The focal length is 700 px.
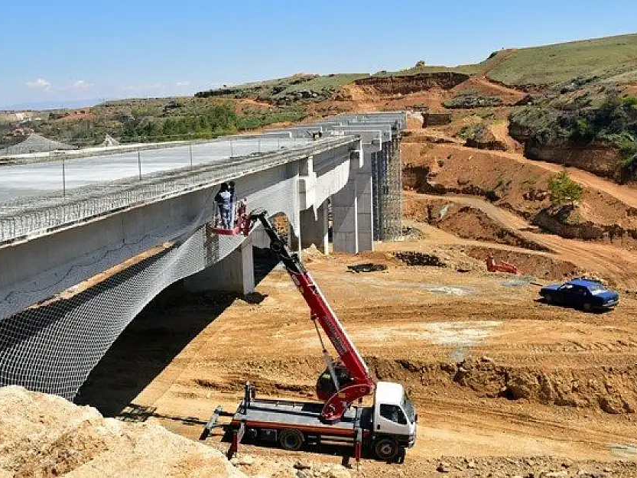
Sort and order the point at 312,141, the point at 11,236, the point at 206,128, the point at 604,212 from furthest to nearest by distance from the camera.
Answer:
the point at 206,128 → the point at 604,212 → the point at 312,141 → the point at 11,236

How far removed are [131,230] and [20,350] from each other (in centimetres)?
459

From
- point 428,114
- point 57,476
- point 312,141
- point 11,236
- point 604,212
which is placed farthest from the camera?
point 428,114

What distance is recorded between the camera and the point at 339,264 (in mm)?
35136

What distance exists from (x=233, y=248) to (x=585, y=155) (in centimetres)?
4263

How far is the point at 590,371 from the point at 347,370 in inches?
303

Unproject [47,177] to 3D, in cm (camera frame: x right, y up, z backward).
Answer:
(-740, 169, -1869)

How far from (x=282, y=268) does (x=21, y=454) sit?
966 inches

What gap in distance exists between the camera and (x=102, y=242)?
13281mm

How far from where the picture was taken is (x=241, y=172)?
762 inches

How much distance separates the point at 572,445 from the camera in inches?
651

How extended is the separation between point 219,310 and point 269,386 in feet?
21.2

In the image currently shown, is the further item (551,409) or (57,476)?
(551,409)

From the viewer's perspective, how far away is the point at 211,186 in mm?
17739

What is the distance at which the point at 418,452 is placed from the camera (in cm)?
1577

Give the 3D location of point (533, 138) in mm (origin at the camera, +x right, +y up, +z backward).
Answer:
(18474, 8633, -61259)

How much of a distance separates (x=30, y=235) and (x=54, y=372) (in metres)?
2.24

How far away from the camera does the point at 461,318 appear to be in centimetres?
2362

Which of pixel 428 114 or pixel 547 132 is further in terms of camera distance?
pixel 428 114

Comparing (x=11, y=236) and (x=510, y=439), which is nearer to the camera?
(x=11, y=236)

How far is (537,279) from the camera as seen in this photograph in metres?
31.1

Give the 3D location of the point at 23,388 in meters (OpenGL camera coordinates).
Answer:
(-3.43, -1.74, -7.96)

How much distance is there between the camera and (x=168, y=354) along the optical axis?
21.5m
